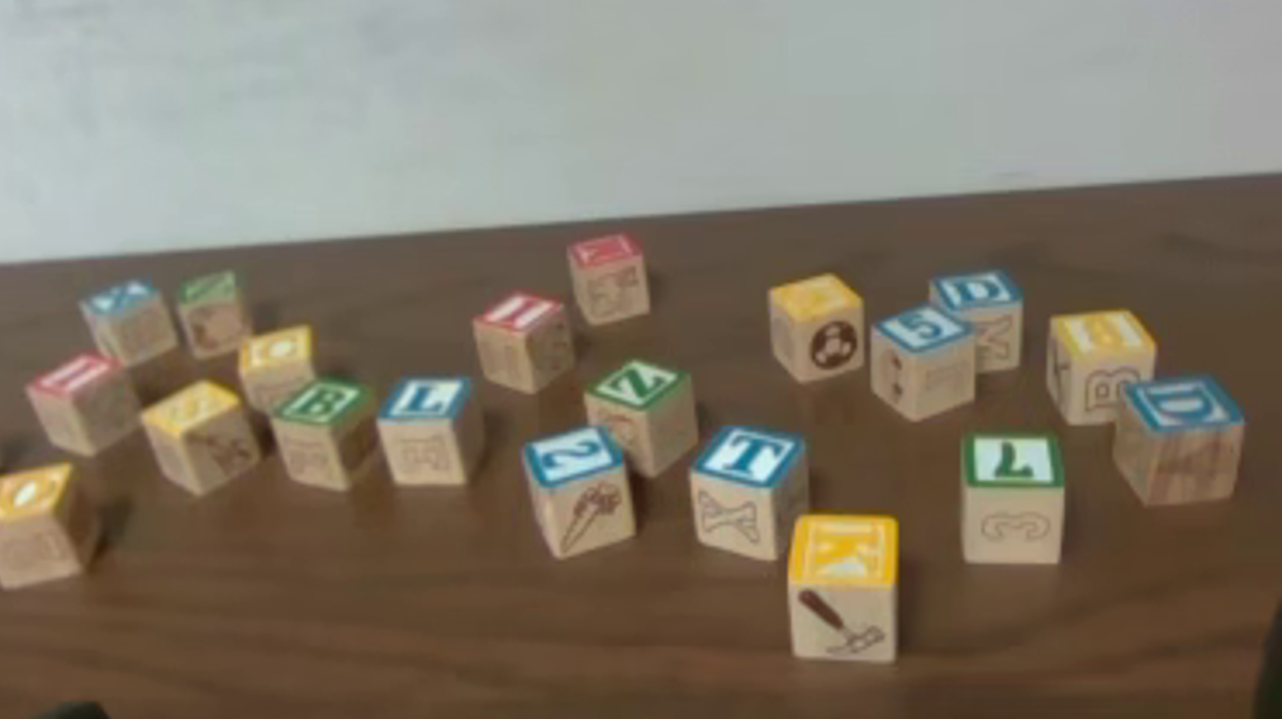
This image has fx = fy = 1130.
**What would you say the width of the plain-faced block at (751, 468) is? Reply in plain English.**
Something like 37 millimeters.

